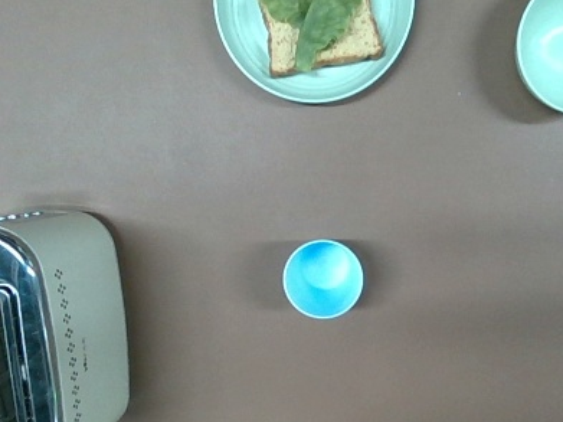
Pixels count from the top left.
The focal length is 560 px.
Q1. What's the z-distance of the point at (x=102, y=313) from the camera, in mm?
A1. Approx. 567 mm

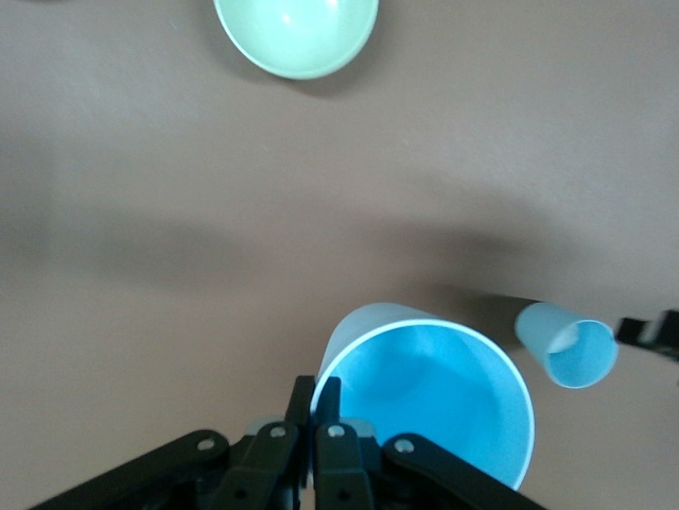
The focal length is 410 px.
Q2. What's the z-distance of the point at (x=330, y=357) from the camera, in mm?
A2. Approx. 149 mm

